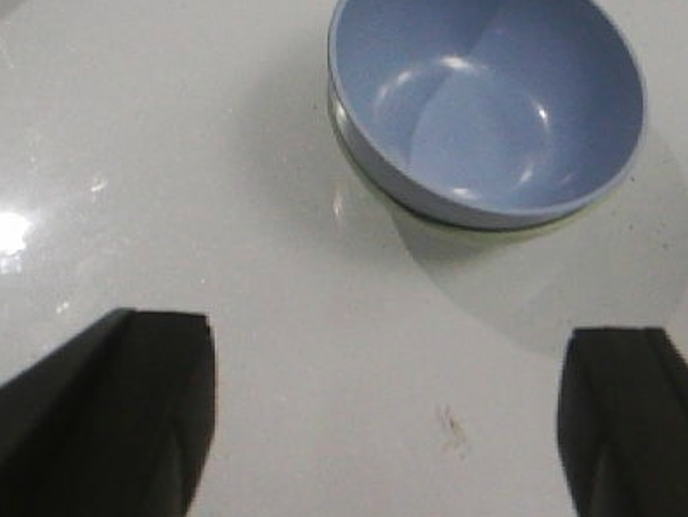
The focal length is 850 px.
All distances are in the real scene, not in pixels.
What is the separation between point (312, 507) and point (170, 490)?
0.27m

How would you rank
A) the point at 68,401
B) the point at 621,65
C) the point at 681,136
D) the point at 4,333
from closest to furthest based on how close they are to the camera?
1. the point at 68,401
2. the point at 621,65
3. the point at 4,333
4. the point at 681,136

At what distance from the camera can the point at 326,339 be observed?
0.37m

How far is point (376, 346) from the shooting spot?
0.37 metres

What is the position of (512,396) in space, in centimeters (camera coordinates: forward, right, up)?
(36.3, 7.1, -5.8)

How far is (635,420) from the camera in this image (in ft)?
0.30

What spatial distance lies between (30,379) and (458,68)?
0.33 m

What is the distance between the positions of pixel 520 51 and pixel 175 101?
0.547 ft

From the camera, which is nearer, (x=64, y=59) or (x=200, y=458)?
(x=200, y=458)

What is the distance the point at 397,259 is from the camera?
1.258 ft

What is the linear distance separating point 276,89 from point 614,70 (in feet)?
0.53

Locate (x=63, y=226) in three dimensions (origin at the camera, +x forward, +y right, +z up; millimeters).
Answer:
(392, -125, 15)

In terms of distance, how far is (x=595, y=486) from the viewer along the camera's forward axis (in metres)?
0.10

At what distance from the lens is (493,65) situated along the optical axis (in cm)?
39.2

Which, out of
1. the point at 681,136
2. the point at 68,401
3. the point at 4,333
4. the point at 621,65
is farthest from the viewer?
the point at 681,136

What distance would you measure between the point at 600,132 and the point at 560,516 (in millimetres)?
158

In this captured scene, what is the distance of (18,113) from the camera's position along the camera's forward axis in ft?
1.35

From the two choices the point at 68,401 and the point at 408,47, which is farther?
the point at 408,47

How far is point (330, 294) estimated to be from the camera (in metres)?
0.38

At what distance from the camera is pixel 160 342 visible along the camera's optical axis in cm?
10.9

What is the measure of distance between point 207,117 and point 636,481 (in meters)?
0.35

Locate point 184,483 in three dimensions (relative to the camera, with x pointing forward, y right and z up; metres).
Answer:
(0.104, -0.019, -0.026)

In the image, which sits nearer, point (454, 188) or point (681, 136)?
point (454, 188)
